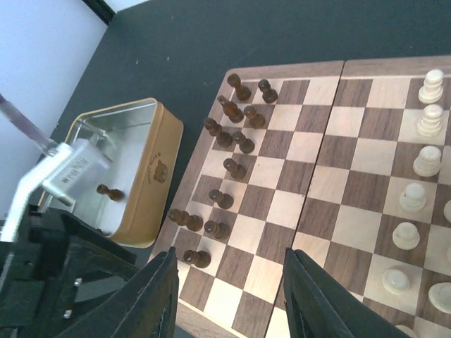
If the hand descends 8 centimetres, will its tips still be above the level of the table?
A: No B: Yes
B: Yes
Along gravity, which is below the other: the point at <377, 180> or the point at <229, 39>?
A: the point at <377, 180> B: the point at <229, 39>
B: the point at <229, 39>
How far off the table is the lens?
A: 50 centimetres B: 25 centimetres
B: 25 centimetres
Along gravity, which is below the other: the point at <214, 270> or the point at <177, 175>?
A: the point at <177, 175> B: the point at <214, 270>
A: the point at <177, 175>
